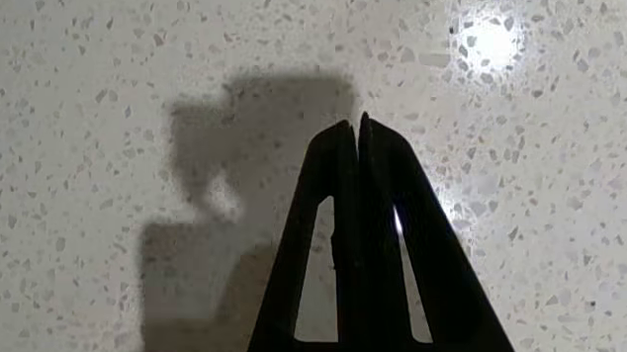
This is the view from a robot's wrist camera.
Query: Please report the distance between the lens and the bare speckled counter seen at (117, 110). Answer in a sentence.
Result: In camera coordinates, the bare speckled counter seen at (117, 110) has a depth of 24.9 centimetres.
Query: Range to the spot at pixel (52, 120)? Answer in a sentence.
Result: The distance from the camera to the spot at pixel (52, 120) comes out to 25.0 centimetres.
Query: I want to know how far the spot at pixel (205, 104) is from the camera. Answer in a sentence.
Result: The range from the camera to the spot at pixel (205, 104) is 24.8 centimetres.
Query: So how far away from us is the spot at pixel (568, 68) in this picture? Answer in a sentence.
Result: The depth of the spot at pixel (568, 68) is 24.6 centimetres.
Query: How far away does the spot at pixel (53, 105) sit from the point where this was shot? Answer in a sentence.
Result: The spot at pixel (53, 105) is at a depth of 25.0 centimetres.
